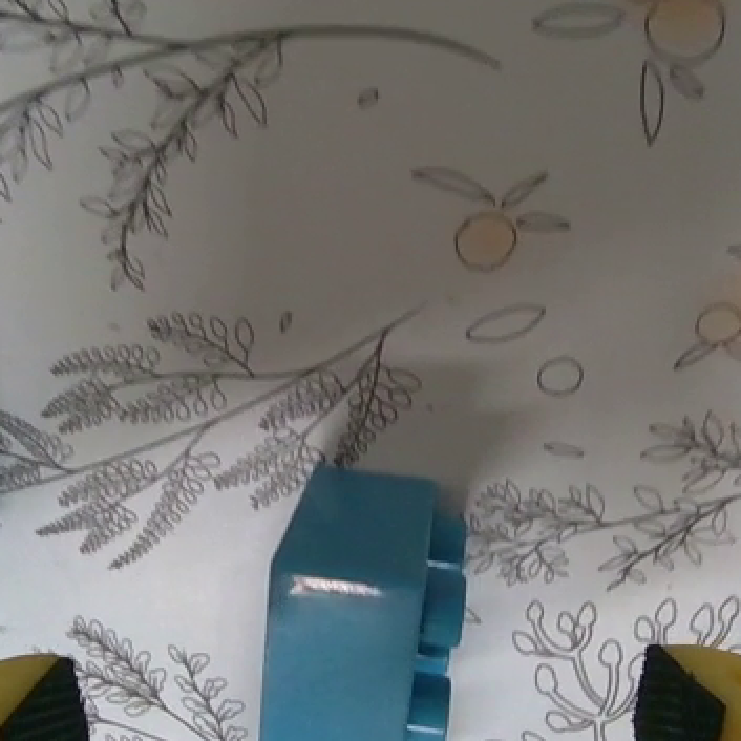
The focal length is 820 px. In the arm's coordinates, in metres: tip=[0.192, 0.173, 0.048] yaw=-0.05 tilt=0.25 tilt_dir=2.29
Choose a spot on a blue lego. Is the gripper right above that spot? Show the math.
Blue lego: at (349, 670)
Where the gripper would land: (368, 659)
Offset right in the image ≈ -0.002 m
Offset up in the image ≈ -0.002 m
Image right, in the arm's axes = (cos(yaw), sin(yaw)) = (cos(-0.05), sin(-0.05)) = (0.999, -0.050)
Image up, in the arm's axes = (-sin(yaw), cos(yaw)) = (0.050, 0.999)
Move = offset right × image right + offset up × image up = -0.002 × (0.999, -0.050) + (-0.002) × (0.050, 0.999) = (-0.002, -0.002) m
Goal = tip + move = (0.192, 0.173) + (-0.002, -0.002) = (0.190, 0.171) m
Distance to move = √((-0.002)² + (-0.002)²) = 0.003 m
Lined up (within 0.02 m)? 0.003 < 0.02, so yes
